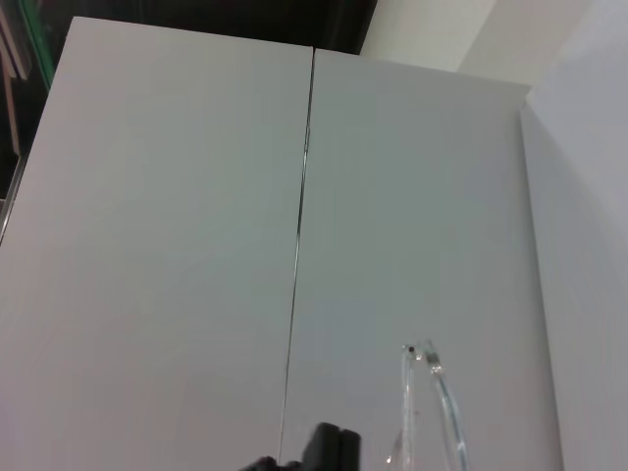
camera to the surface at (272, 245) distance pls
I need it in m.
Around 0.858m.
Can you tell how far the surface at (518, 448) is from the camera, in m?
Around 0.803m.
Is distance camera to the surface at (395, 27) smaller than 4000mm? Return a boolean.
True
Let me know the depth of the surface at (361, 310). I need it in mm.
Around 842mm.
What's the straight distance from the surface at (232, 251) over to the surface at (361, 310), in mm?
Around 202mm.
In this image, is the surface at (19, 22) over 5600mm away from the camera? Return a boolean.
False
